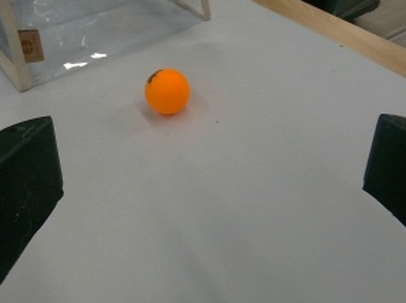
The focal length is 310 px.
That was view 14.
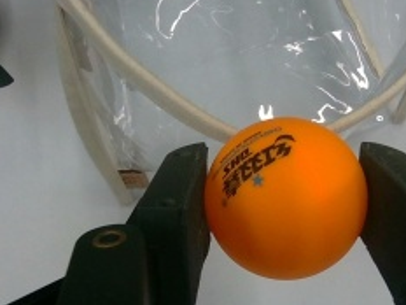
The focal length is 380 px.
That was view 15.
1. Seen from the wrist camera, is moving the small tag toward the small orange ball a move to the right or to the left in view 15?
right
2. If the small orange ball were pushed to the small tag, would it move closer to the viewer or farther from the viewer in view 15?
farther
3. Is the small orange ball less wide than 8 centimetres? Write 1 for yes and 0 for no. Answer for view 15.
1
